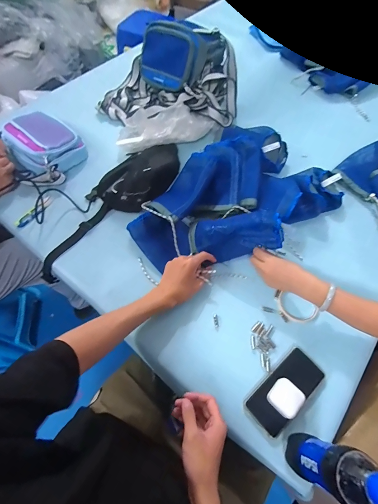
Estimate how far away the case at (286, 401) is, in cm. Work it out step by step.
Edges: (272, 386), (299, 410)
Physical size parallel to the image plane ≈ 6.8 cm
Size in the image = √((299 − 272)² + (410 − 386)²) = 36 px
Focal length ≈ 260 px
Depth = focal length × physical size ÷ size in the image = 260 × 6.8 ÷ 36 = 49.1 cm
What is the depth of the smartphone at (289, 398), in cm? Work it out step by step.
Edges: (313, 362), (257, 422)
Physical size parallel to the image plane ≈ 15.9 cm
Size in the image = √((313 − 257)² + (422 − 362)²) = 82 px
Depth = focal length × physical size ÷ size in the image = 260 × 15.9 ÷ 82 = 50.4 cm
